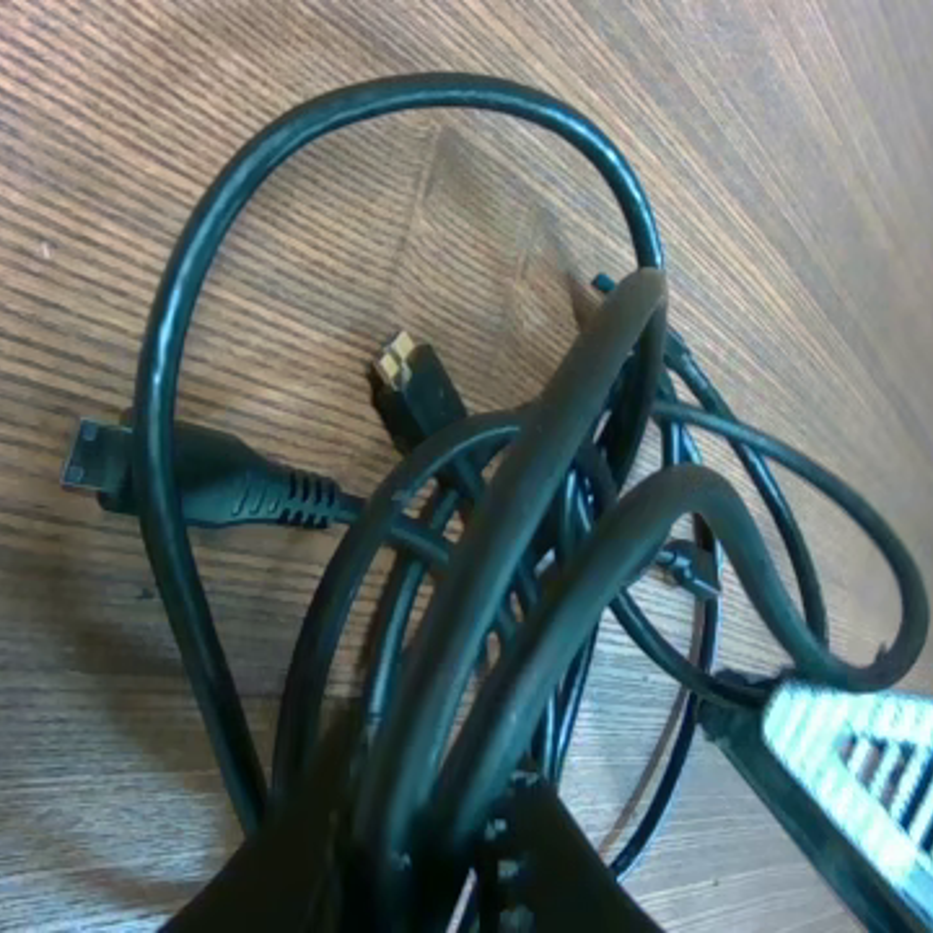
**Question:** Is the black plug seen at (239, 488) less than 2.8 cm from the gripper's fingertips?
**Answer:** No.

